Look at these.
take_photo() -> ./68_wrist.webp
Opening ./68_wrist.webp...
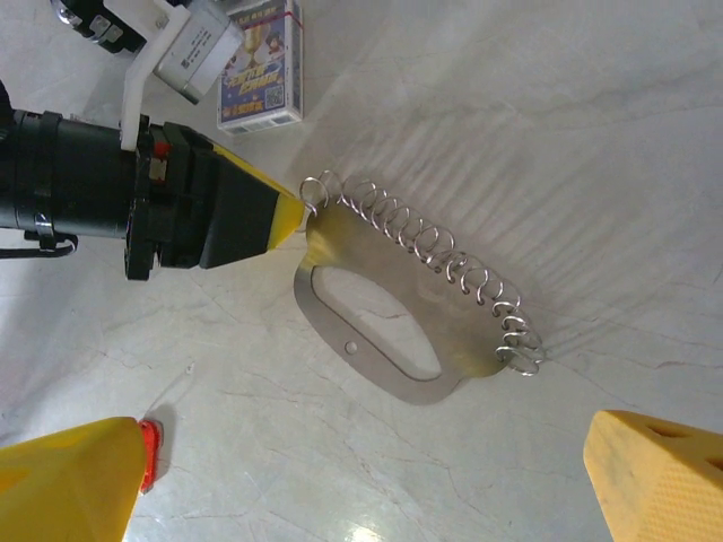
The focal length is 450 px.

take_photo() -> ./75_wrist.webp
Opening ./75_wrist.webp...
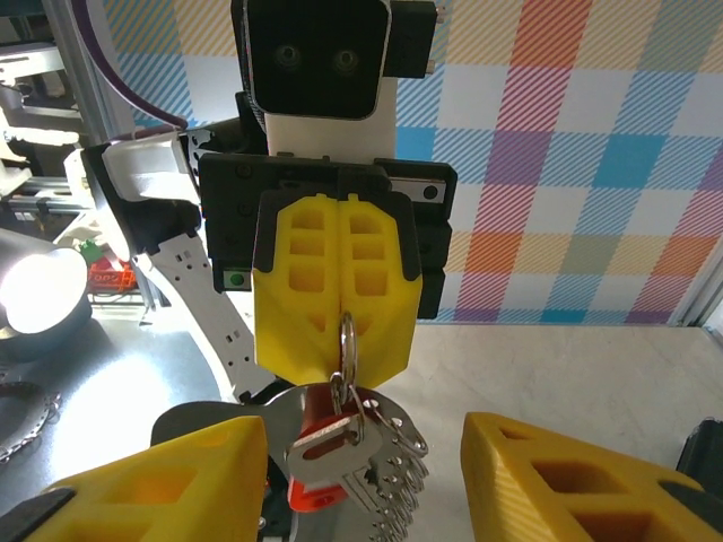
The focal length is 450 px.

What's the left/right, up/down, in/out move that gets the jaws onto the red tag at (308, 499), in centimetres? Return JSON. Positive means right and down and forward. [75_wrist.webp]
{"right_cm": -1.5, "down_cm": 4.0, "forward_cm": 1.6}
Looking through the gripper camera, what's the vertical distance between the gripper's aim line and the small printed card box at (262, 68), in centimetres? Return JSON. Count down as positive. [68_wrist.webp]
{"down_cm": -6.4}
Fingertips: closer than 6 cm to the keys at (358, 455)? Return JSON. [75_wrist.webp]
{"value": true}
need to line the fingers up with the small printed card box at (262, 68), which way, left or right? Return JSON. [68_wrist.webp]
{"value": "left"}
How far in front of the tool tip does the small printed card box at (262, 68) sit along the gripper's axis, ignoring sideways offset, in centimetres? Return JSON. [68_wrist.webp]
{"value_cm": 26.5}
